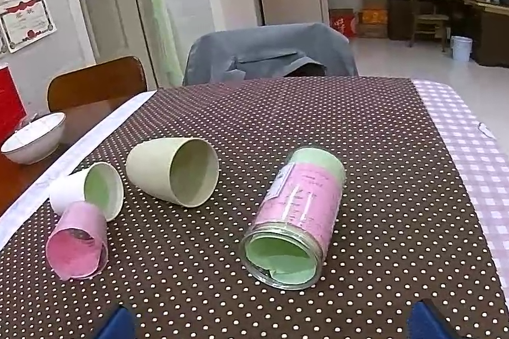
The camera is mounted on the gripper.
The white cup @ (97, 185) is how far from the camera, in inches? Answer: The white cup @ (97, 185) sits about 15.4 in away.
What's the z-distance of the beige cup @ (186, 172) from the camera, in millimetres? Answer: The camera is 403 mm from the beige cup @ (186, 172).
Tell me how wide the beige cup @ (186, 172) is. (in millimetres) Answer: About 72 mm, judging by the image.
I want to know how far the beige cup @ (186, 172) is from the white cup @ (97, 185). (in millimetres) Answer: Straight line: 118 mm.
